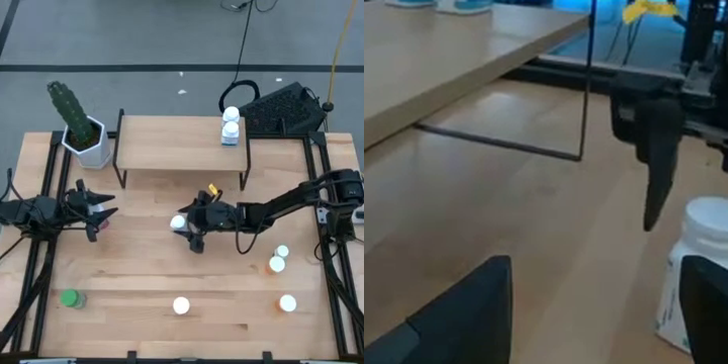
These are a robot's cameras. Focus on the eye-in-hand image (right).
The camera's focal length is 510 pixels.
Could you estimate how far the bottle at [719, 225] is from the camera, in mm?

267 millimetres.

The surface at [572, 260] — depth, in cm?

37.0 centimetres.

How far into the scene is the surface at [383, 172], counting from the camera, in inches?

19.0 inches.

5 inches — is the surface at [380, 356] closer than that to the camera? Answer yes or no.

Yes.

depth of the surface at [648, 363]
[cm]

28.5 centimetres.

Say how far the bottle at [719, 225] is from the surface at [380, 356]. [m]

0.232 metres.

